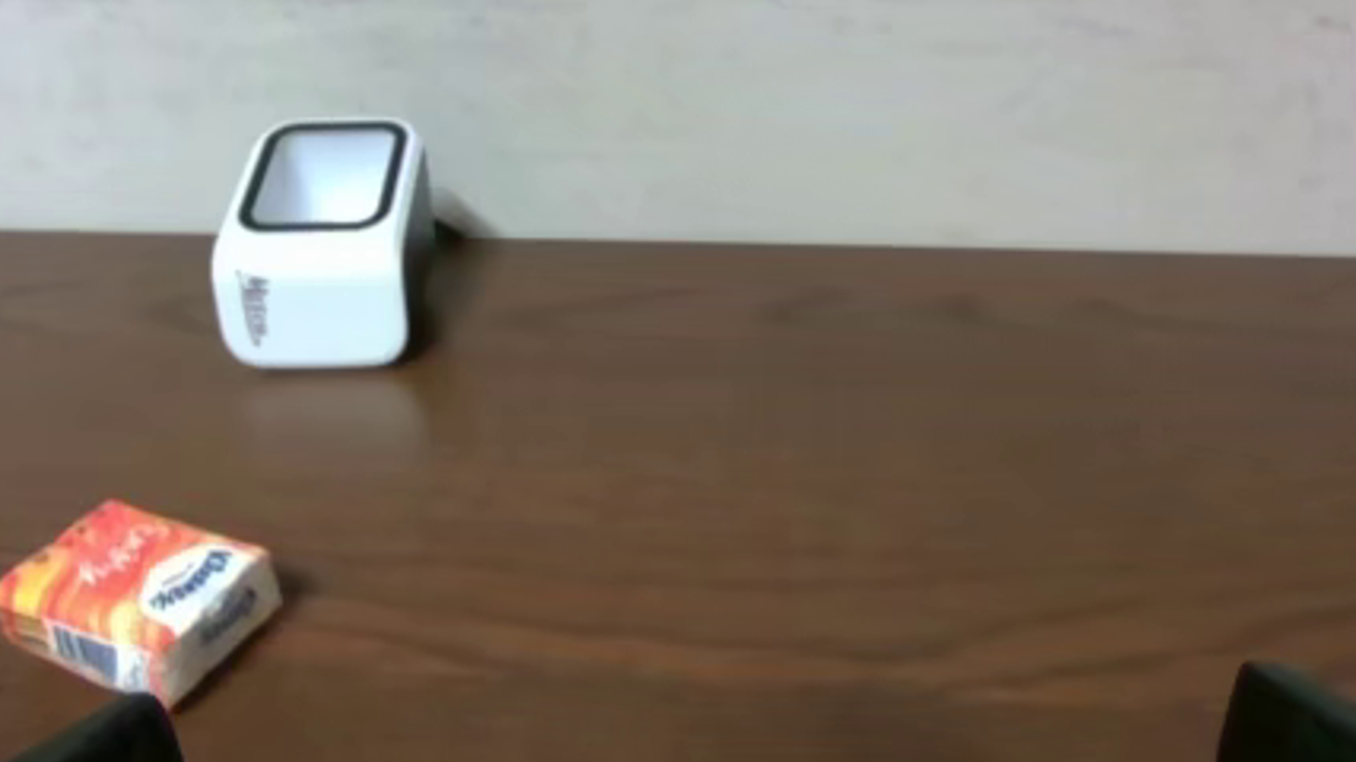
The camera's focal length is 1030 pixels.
Width-wise, the bar wrapper comes in at 2.1 in.
The bar wrapper lies at roughly 12.3 in from the camera.
The estimate for the length of the bar wrapper is 3.0 in.
